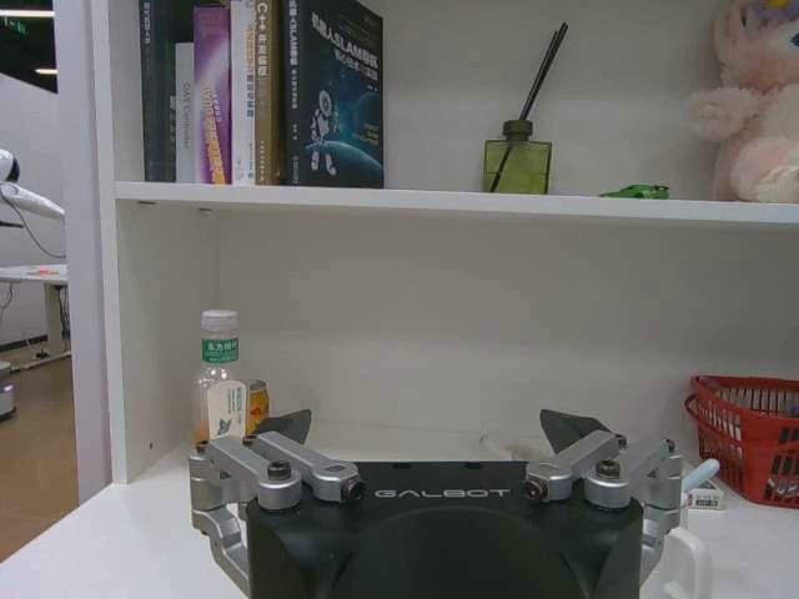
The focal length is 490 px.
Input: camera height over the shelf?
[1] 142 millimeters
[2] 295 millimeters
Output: 2
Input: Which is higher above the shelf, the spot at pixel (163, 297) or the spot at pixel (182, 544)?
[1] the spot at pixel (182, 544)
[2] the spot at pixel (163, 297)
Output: 2
